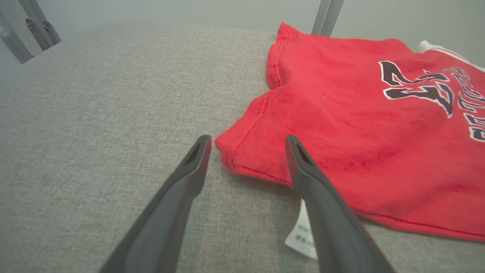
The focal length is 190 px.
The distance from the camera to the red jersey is 5.7 in.
